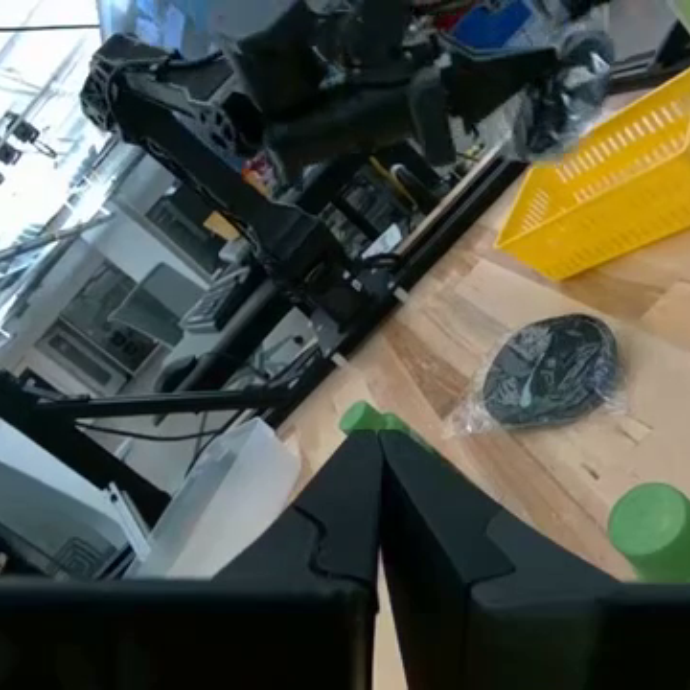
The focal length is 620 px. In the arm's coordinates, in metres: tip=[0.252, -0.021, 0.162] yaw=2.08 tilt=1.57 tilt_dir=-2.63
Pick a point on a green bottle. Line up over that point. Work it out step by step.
Green bottle: pixel (683, 549)
Going straight down, the gripper lands: right of the image
Offset right in the image ≈ 0.022 m (as if seen from straight overhead; perspective puts the point's pixel left of the landing spot)
Offset up in the image ≈ 0.030 m
Image right, in the arm's axes = (cos(yaw), sin(yaw)) = (cos(2.08), sin(2.08)) = (-0.487, 0.873)
Image up, in the arm's axes = (-sin(yaw), cos(yaw)) = (-0.873, -0.487)
Move = offset right × image right + offset up × image up = 0.022 × (-0.487, 0.873) + 0.030 × (-0.873, -0.487) = (-0.037, 0.005) m
Target = tip + move = (0.252, -0.021) + (-0.037, 0.005) = (0.215, -0.016) m
Distance to move = √((-0.037)² + 0.005²) = 0.037 m
Lined up before the move (within 0.02 m)? 0.037 ≥ 0.02, so no
